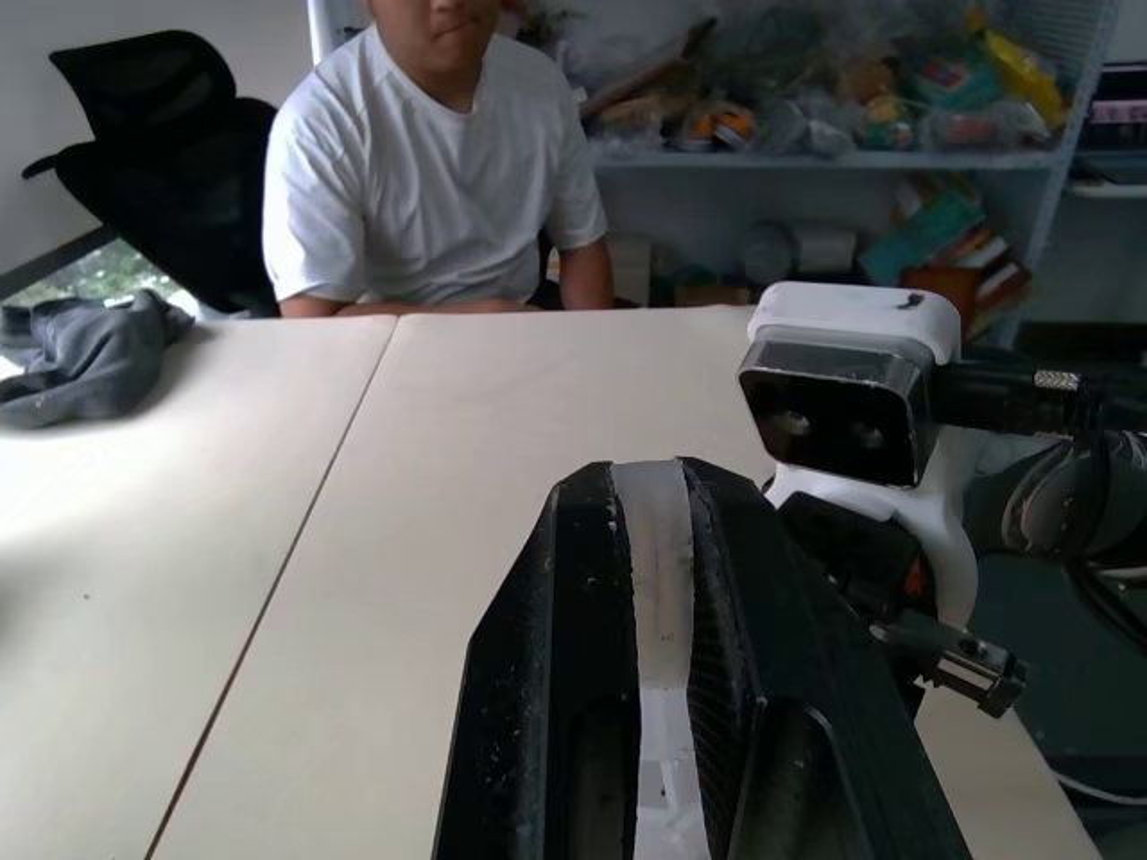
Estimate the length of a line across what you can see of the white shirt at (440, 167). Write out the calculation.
Physical span ≈ 48.1 cm
Edge pixels: (267, 163), (591, 171)
Apparent span = √((591 − 267)² + (171 − 163)²) = 324 px
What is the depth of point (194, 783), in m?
0.312
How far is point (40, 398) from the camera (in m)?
0.535
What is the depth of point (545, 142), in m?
1.035
